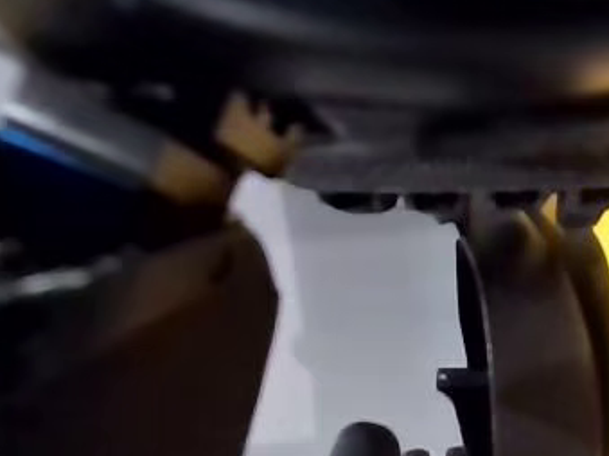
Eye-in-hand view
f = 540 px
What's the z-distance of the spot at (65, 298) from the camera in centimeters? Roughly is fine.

5 centimetres

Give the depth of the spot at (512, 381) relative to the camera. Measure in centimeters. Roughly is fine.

14 centimetres

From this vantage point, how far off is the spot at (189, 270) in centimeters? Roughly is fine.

5 centimetres

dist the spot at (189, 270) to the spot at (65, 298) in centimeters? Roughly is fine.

1 centimetre

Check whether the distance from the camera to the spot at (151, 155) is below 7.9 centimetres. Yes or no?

yes

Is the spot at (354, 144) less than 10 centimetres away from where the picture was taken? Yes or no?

yes

